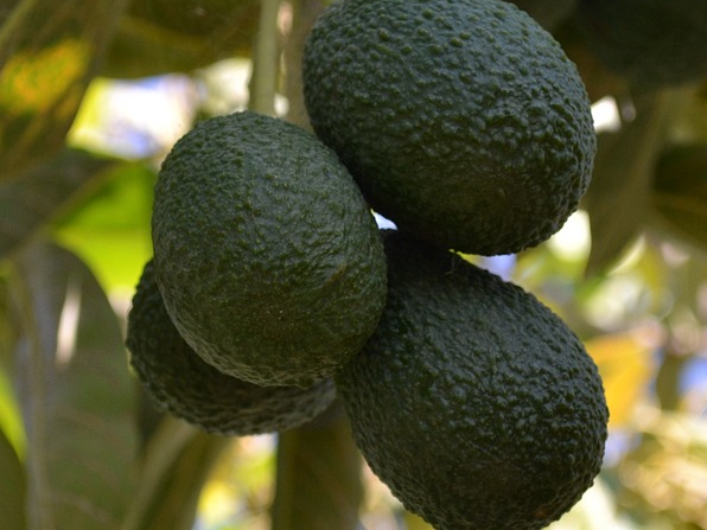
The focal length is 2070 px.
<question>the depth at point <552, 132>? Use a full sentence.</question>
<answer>As far as I can tell, point <552, 132> is 54.8 cm from the camera.</answer>
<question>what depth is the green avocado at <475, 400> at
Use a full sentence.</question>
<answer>The z-distance from the camera to the green avocado at <475, 400> is 54.1 cm.</answer>
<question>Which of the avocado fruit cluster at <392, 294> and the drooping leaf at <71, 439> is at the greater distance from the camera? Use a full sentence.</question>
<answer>Given the avocado fruit cluster at <392, 294> and the drooping leaf at <71, 439>, the farther one from the lens is the drooping leaf.</answer>
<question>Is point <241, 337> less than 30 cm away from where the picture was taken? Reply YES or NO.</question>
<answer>NO</answer>
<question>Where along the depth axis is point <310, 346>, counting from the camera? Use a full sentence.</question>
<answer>The estimated depth of point <310, 346> from the camera is 53.3 cm.</answer>
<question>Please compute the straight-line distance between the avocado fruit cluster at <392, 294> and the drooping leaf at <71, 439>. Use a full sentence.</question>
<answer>The segment joining the avocado fruit cluster at <392, 294> and the drooping leaf at <71, 439> has a length of 20.9 cm.</answer>
